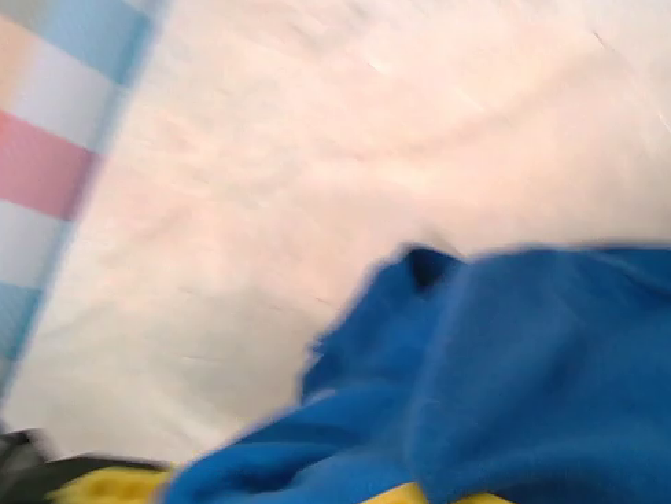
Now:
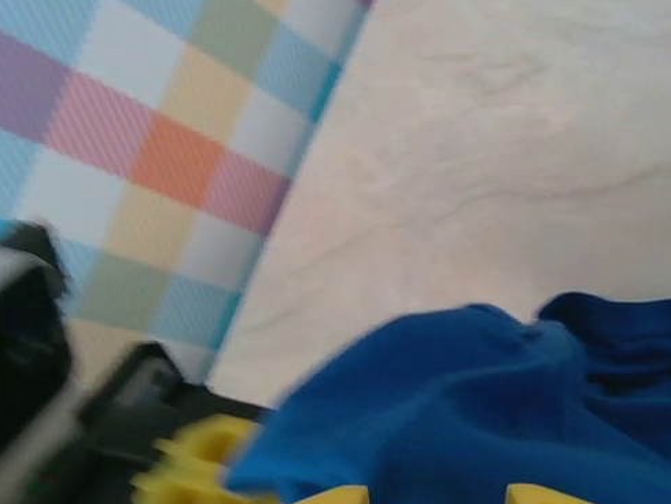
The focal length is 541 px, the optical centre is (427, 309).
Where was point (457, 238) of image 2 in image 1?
[285, 207]
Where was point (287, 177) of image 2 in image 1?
[90, 151]
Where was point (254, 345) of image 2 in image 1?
[60, 350]
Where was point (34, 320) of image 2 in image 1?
moved
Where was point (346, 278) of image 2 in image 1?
[164, 262]
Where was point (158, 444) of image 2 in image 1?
moved
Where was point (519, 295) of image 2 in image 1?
[354, 266]
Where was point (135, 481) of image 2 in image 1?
moved
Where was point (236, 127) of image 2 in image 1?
[16, 88]
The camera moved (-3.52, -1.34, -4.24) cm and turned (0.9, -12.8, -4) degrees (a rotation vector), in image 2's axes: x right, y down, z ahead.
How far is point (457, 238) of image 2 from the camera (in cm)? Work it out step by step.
In image 1: (285, 207)
Lens distortion: small
Without the rotation = (285, 207) rotated by (-0.9, 12.8, 4) degrees = (416, 214)
Parallax in x = 416 - 457 = -41 px
Pixels from centre = 416 - 427 = -11 px
Depth = (focal length × move right - pixels from centre × move ahead) / parallax = (541 × (-3.52) - (-11) × (-4.24)) / (-41) = (-1904.32 - 46.64) / (-41) = -1950.96 / (-41) = 47.6 cm
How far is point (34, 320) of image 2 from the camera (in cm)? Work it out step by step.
In image 1: it moved, so can't triangulate
Depth ≈ 13.2 cm
